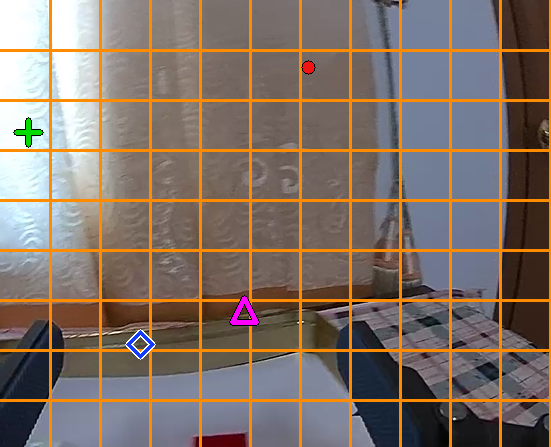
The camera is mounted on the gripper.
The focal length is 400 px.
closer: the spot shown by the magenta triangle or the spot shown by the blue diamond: spot shown by the blue diamond
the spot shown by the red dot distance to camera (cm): 38.5
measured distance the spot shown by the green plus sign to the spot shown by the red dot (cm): 28.2
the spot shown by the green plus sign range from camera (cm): 31.2
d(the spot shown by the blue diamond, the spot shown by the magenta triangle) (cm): 15.9
